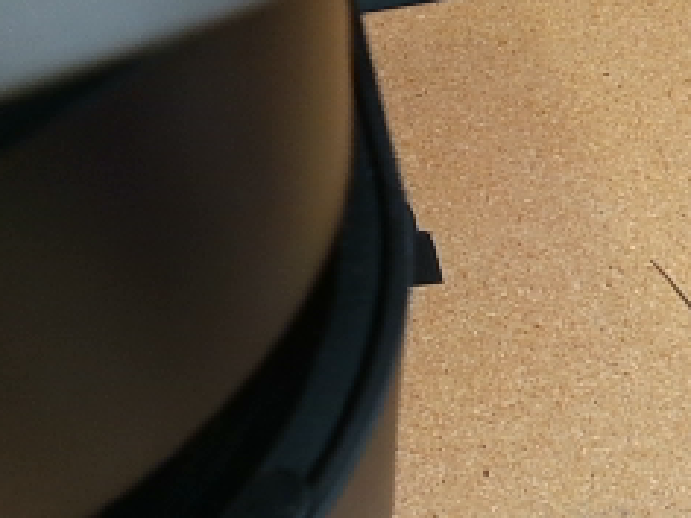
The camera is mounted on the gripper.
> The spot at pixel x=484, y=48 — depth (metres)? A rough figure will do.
0.50 m.
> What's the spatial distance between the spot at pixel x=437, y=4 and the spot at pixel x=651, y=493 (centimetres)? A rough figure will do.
29 cm.
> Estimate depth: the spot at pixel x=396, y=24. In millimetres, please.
511 mm.
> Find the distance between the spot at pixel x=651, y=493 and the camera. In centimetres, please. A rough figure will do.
36 cm.
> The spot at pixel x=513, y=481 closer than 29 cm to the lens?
No.
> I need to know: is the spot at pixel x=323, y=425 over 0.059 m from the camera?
Yes.
